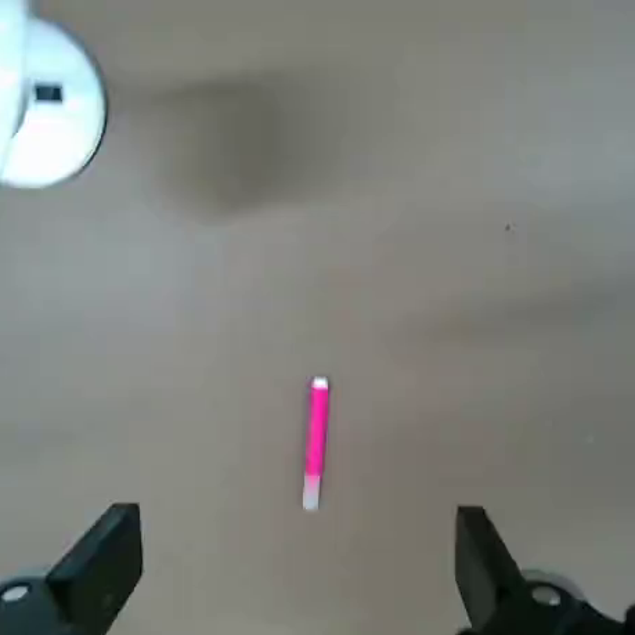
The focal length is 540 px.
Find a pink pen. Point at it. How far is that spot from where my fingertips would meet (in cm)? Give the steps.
Where the fingertips would meet: at (302, 513), depth ≈ 15.6 cm
Pink pen: at (320, 393), depth ≈ 51.0 cm
Forward = object depth - fingertip depth = 51.0 - 15.6 = 35.4 cm
Right of the fingertips ≈ -0.1 cm
Down from the fingertips ≈ 0.0 cm
Total distance = sqrt(forward^2 + right^2 + down^2) = sqrt(35.4^2 + (-0.1)^2 + 0.0^2) = 35.4 cm
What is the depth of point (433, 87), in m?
0.466
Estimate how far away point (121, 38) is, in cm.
46.5
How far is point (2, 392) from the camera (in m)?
0.528
